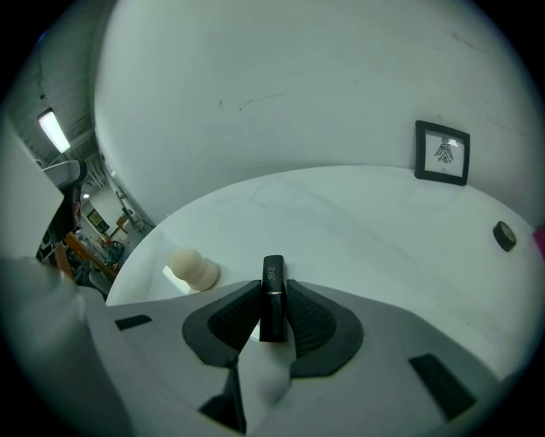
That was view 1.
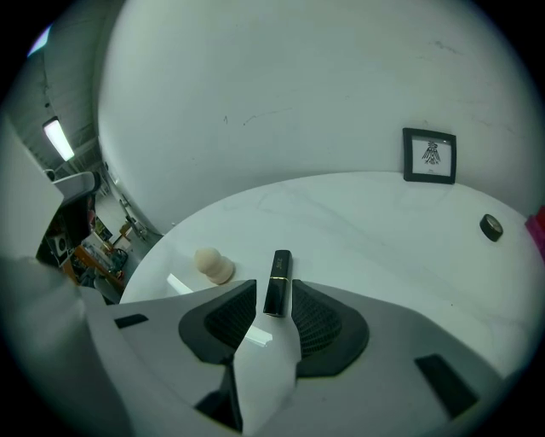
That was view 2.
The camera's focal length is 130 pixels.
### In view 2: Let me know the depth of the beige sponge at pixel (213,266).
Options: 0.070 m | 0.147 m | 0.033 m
0.147 m

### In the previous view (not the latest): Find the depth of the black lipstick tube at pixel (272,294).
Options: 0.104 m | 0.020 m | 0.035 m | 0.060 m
0.104 m

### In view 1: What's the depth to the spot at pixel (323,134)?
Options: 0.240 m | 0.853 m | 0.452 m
0.240 m

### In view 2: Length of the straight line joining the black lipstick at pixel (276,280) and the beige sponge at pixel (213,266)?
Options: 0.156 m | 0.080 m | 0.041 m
0.080 m

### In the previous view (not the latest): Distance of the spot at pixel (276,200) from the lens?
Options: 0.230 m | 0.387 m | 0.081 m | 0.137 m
0.230 m

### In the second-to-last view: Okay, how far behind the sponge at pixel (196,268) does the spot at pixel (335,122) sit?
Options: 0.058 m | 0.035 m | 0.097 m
0.097 m

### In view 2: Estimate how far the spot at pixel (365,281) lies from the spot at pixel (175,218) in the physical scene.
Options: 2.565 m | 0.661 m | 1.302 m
1.302 m

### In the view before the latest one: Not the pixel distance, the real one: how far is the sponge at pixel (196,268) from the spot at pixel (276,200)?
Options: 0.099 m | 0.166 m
0.166 m

